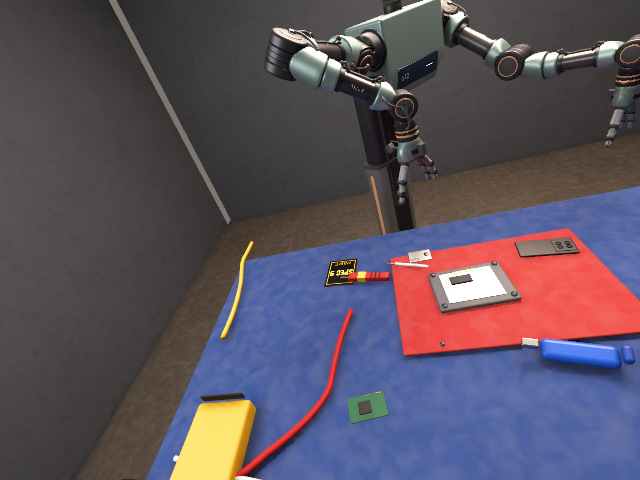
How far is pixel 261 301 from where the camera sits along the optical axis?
46.56 inches

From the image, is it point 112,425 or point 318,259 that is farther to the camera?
point 112,425

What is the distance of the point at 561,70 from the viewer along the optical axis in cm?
101.9

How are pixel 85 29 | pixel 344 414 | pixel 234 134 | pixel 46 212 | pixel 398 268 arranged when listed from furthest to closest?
pixel 234 134, pixel 85 29, pixel 46 212, pixel 398 268, pixel 344 414

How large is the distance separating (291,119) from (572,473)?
2972 mm

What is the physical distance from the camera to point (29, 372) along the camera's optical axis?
1597mm

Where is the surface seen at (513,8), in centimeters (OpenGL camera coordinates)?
(143.7, 171.9, -240.2)

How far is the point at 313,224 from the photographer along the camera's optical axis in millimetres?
3167

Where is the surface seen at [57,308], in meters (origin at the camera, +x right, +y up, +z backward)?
(-1.443, -0.377, -1.779)

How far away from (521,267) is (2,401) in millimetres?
2205

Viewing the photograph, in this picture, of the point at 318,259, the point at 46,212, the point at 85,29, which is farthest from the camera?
the point at 85,29

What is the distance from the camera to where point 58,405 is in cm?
169.4

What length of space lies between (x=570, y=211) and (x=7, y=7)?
2.964 meters

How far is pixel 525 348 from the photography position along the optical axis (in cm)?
76.3

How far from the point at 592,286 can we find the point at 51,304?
2.354 metres

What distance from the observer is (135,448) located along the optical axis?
1752 mm

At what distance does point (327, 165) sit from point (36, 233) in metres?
2.306

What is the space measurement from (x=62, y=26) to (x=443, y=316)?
2887 millimetres

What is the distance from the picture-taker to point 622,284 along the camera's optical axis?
0.809m

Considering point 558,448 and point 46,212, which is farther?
point 46,212

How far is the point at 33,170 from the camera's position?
70.55 inches

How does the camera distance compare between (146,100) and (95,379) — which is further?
(146,100)

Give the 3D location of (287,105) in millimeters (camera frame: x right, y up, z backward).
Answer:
(-296, 1224, -2944)
